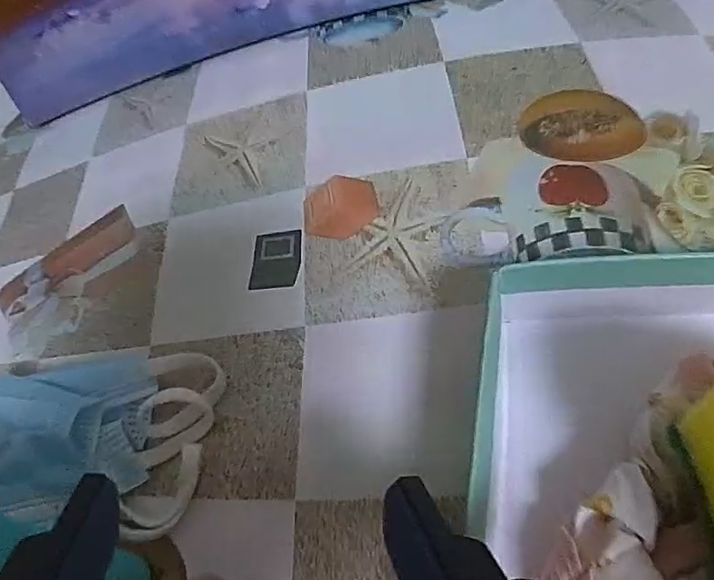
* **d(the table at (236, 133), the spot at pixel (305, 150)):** 43 mm
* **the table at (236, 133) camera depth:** 255 mm
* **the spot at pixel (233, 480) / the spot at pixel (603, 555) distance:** 119 mm
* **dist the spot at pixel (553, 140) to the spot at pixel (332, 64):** 116 mm
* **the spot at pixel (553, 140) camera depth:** 204 mm
